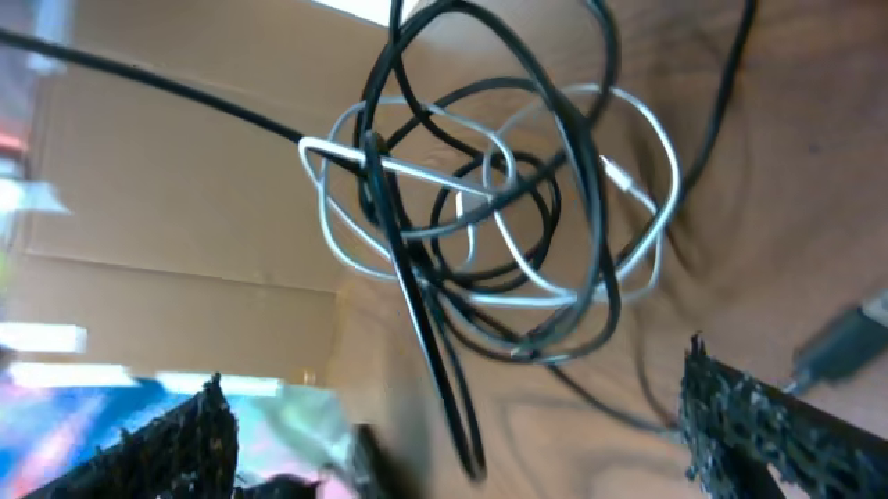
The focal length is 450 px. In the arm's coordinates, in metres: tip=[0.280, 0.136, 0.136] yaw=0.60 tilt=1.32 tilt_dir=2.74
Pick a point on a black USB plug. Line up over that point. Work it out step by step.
Black USB plug: pixel (849, 344)
Spot straight below the gripper: (850, 449)
Error right in the picture: about 0.014 m
Error up in the picture: about 0.031 m
Picture right, in the arm's axes = (cos(yaw), sin(yaw)) = (cos(0.60), sin(0.60)) = (0.825, 0.565)
Picture up, in the arm's axes = (-sin(yaw), cos(yaw)) = (-0.565, 0.825)
Move = error right * picture right + error up * picture up = 0.014 * (0.825, 0.565) + 0.031 * (-0.565, 0.825) = (-0.006, 0.033) m
Goal = tip + move = (0.280, 0.136) + (-0.006, 0.033) = (0.274, 0.169) m
Length of the move = sqrt((-0.006)^2 + 0.033^2) = 0.034 m
Lined up before the move (within 0.02 m)? 0.034 >= 0.02, so no
